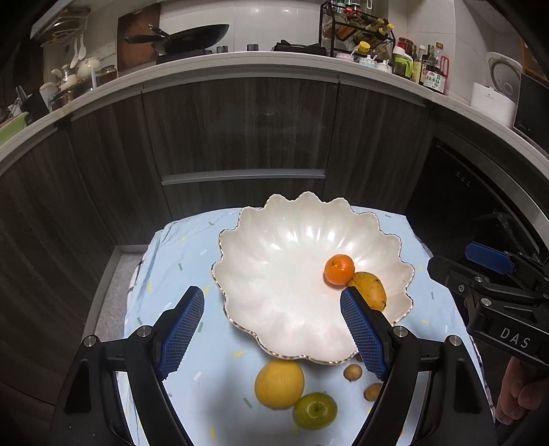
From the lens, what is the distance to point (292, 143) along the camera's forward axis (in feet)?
2.030

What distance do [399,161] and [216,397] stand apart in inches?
34.16

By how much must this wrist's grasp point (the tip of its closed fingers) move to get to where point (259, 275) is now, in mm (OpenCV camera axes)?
(-19, 29, 189)

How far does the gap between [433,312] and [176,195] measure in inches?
31.94

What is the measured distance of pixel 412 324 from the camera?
10.10 inches

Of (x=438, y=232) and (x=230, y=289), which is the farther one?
(x=438, y=232)

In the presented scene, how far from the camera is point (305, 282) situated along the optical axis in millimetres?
314

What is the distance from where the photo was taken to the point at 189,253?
347mm

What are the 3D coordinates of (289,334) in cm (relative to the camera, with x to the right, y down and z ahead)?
(2.2, 13.0, 25.1)

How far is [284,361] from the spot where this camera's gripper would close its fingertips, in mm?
126

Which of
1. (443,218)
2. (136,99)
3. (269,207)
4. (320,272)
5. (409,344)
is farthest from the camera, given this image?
(443,218)

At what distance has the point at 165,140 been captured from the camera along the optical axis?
56.0cm

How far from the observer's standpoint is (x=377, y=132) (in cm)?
59.2

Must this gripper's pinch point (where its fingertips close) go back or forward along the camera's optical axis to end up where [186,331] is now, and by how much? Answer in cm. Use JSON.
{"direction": "back", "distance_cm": 4.6}

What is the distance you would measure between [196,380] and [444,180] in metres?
0.851

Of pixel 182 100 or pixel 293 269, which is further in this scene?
pixel 182 100

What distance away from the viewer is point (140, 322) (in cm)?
24.1

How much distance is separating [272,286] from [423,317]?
258 mm

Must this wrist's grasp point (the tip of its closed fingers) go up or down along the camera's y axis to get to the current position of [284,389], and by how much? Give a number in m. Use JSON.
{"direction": "down", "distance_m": 0.120}

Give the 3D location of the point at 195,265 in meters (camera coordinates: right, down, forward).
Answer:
(-0.127, 0.051, 0.330)

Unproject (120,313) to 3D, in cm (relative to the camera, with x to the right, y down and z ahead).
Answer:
(-66.7, 35.0, 70.3)

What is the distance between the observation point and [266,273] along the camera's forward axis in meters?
0.325

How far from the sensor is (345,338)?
0.794 ft

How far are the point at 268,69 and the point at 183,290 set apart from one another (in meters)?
0.568

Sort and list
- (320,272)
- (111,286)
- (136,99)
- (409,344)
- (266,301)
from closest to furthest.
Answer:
(409,344), (266,301), (320,272), (136,99), (111,286)

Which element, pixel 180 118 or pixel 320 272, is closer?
pixel 320 272

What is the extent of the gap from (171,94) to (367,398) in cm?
77.8
